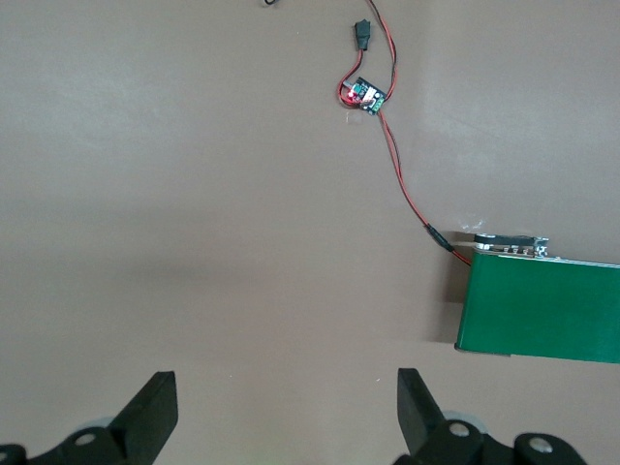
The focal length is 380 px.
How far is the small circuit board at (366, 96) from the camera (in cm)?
55.4
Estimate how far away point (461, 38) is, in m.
0.540
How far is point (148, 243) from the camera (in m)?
0.593
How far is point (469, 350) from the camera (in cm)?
55.8
